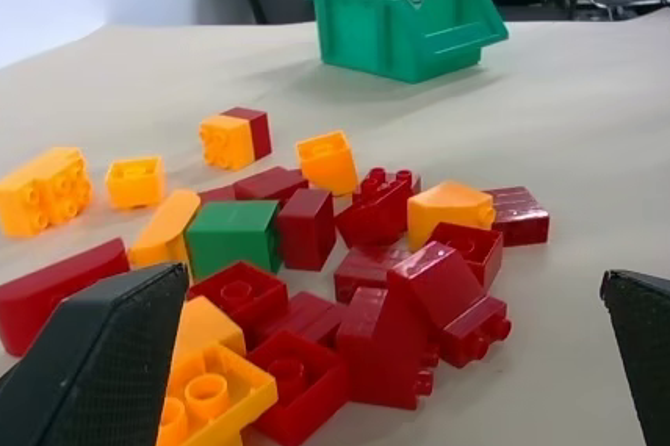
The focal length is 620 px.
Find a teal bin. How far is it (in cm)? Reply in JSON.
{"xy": [401, 25], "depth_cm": 53.6}
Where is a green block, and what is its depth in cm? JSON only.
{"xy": [232, 235], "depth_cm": 27.4}
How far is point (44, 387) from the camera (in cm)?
6.3
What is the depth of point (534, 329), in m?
0.247
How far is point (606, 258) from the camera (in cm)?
28.8
